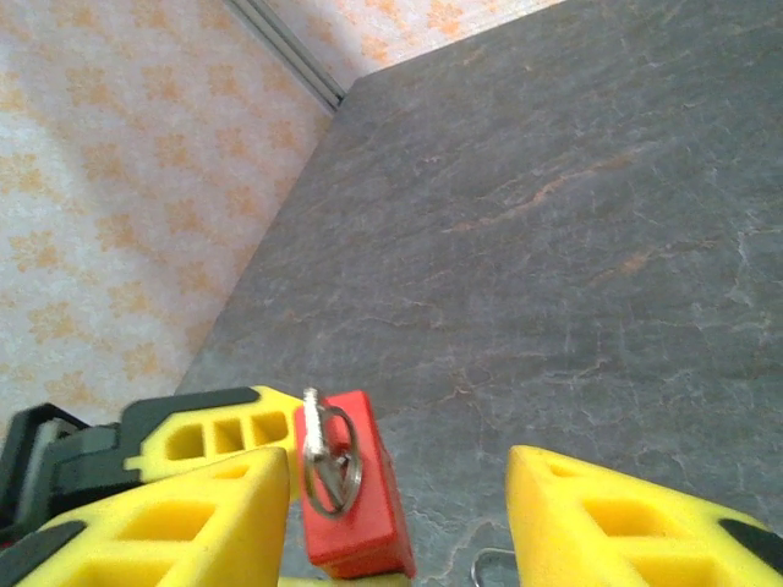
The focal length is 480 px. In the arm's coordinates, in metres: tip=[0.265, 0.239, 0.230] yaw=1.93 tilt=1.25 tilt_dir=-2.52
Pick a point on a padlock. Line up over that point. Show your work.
Padlock: pixel (357, 538)
Spot straight below the gripper: below the image
Offset right in the image ≈ -0.019 m
Offset up in the image ≈ -0.008 m, ignoring height (the point only appears above the landing spot because of the viewpoint)
Image right, in the arm's axes = (cos(yaw), sin(yaw)) = (cos(1.93), sin(1.93)) = (-0.352, 0.936)
Image up, in the arm's axes = (-sin(yaw), cos(yaw)) = (-0.936, -0.352)
Move = offset right × image right + offset up × image up = -0.019 × (-0.352, 0.936) + (-0.008) × (-0.936, -0.352) = (0.014, -0.015) m
New position = tip + move = (0.265, 0.239) + (0.014, -0.015) = (0.279, 0.224) m
Distance to move = √(0.014² + (-0.015)²) = 0.021 m
Lined up already (within 0.02 m)? 0.021 ≥ 0.02, so no
